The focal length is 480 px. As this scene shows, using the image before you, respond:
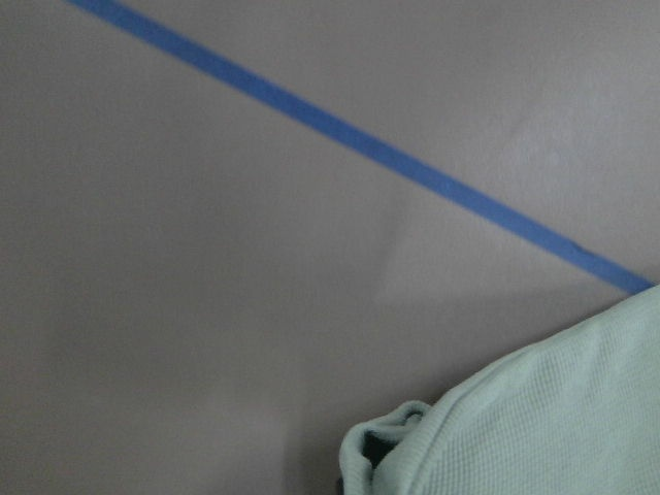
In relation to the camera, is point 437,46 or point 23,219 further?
point 437,46

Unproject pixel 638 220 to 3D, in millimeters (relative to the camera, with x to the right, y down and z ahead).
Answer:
(147, -14, 229)

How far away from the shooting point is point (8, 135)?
19.4 cm

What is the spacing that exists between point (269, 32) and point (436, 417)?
0.182 m

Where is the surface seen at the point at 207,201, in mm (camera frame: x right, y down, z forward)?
(-52, -21, 202)

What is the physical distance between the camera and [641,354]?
0.213m

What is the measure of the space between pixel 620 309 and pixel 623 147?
0.265 ft

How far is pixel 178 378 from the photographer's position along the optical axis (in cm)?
18.8

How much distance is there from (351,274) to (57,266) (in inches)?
4.63

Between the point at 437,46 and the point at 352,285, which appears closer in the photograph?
the point at 352,285

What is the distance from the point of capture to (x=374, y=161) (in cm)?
21.4

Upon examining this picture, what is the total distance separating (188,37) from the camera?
21.2 centimetres

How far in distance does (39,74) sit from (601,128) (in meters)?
0.257

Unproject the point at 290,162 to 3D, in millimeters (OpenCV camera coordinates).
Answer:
(-18, -38, 209)

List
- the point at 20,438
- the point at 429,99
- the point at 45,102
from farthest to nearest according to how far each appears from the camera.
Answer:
the point at 429,99 → the point at 45,102 → the point at 20,438

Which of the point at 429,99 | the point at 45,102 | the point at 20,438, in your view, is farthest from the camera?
the point at 429,99

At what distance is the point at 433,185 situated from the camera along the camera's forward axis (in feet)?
0.709

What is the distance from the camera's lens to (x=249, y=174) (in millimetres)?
206

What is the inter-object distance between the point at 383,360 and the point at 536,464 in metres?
0.075

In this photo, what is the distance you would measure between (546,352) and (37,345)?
0.672 feet

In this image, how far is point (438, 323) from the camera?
20.6cm

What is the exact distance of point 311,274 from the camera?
202 mm
